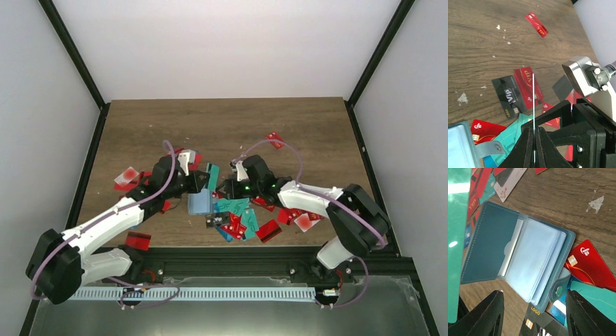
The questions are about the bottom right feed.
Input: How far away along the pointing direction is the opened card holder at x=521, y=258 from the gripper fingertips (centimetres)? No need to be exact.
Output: About 11 cm, forward only.
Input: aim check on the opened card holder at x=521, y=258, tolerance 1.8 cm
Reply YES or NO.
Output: NO
